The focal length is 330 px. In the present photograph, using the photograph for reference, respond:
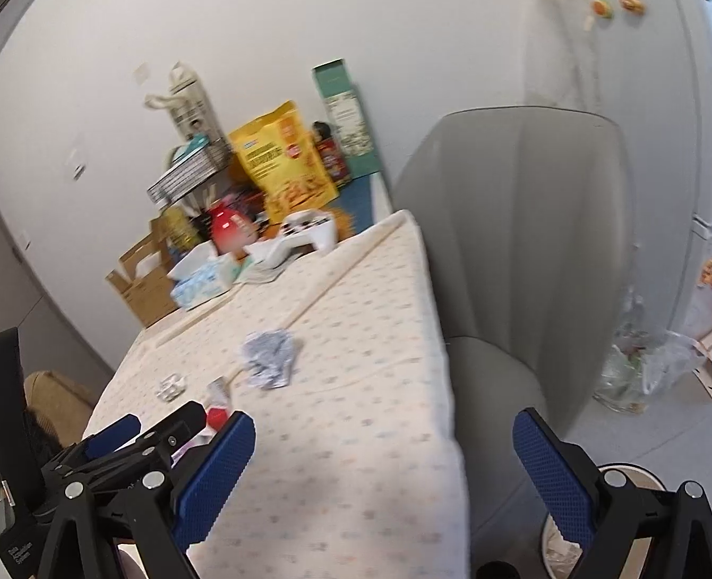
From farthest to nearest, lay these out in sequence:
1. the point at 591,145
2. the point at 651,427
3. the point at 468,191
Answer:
the point at 651,427, the point at 468,191, the point at 591,145

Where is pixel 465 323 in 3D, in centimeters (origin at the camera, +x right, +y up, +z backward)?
(23.5, -7.1, -67.2)

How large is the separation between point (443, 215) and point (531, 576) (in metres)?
0.913

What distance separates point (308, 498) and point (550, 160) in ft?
1.671

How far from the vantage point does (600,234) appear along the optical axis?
0.300 metres

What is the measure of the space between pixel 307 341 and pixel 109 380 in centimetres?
194.9

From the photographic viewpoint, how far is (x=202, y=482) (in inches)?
2.77

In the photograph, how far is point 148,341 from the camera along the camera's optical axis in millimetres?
572

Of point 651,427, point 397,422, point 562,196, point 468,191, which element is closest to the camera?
point 397,422

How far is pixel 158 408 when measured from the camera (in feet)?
1.376

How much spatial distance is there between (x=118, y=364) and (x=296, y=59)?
1.860 meters

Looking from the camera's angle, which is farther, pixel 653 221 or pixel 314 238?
pixel 653 221

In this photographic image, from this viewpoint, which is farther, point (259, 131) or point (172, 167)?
point (172, 167)

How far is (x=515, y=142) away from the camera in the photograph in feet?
1.468

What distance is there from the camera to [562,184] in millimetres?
370

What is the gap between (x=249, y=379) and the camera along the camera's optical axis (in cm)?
35.8

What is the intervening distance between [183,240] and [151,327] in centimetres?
26.5

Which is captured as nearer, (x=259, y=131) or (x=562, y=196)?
(x=562, y=196)

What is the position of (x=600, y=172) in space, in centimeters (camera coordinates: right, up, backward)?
(29.0, 15.0, -29.4)

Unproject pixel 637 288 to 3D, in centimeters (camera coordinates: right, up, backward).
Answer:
(93.0, 2.8, -78.8)

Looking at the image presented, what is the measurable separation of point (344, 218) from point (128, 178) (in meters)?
0.918

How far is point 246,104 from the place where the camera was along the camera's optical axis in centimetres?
85.0

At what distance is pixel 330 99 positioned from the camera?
78.6 centimetres
